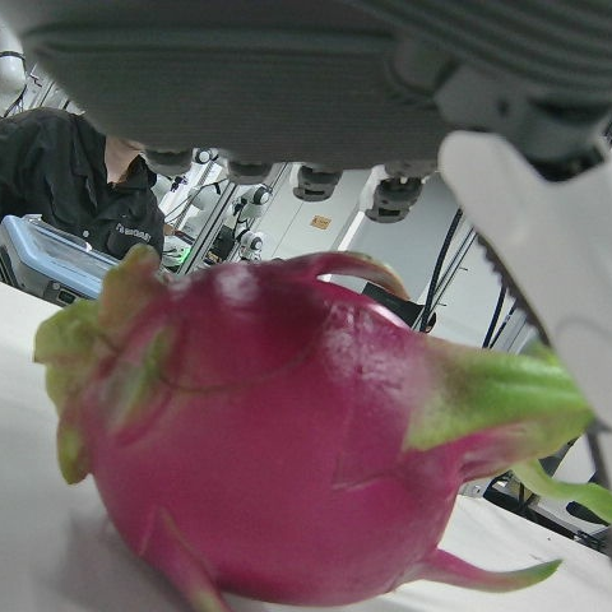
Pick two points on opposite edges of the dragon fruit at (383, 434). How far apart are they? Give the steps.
Real span ≈ 14.5 cm
Opposite edges: (58, 426), (571, 439)
Span in the image = √((571 − 58)² + (439 − 426)²) = 513 px
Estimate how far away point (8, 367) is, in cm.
26.1
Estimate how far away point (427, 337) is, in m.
0.161
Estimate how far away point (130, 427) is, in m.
0.147
